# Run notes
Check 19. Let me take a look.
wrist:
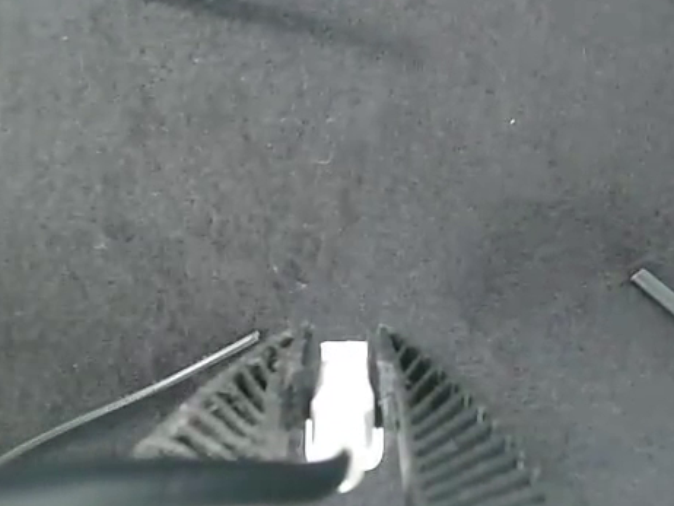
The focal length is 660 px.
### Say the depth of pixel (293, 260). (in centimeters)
18.4

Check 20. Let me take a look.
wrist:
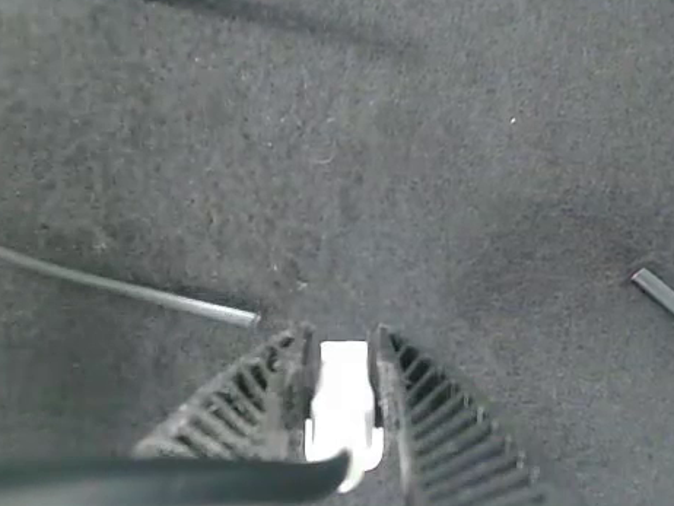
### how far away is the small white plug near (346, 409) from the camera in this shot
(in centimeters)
12.0

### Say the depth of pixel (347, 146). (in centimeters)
17.9

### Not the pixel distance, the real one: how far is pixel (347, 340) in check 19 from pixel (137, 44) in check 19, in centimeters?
9.8

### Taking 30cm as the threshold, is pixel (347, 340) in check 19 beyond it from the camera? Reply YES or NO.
NO

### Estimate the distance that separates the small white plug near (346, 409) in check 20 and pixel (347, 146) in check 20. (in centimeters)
8.2

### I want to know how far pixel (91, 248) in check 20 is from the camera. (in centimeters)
19.0

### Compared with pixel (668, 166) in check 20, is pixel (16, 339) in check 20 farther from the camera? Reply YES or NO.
YES

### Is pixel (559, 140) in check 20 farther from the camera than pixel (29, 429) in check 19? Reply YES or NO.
NO

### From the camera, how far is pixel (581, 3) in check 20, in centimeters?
16.9

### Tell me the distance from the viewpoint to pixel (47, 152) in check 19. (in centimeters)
18.9

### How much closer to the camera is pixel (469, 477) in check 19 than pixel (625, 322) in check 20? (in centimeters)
8.4

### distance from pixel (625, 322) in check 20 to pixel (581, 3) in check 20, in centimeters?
8.5

